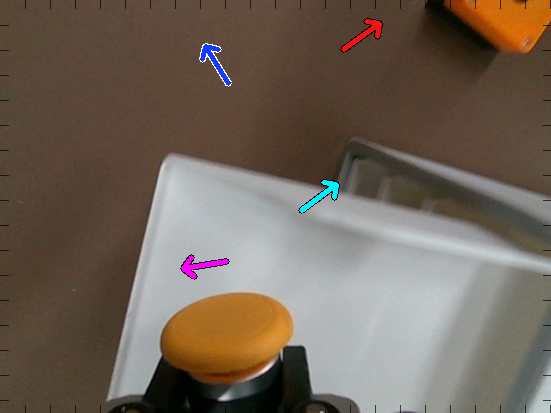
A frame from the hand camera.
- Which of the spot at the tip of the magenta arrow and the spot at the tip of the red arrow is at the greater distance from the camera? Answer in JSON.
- {"estimate": "spot at the tip of the red arrow"}
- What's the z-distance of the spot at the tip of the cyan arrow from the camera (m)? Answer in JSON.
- {"estimate_m": 0.472}
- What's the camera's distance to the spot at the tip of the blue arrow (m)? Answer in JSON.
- {"estimate_m": 0.417}
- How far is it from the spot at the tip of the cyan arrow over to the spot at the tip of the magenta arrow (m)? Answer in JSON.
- {"estimate_m": 0.253}
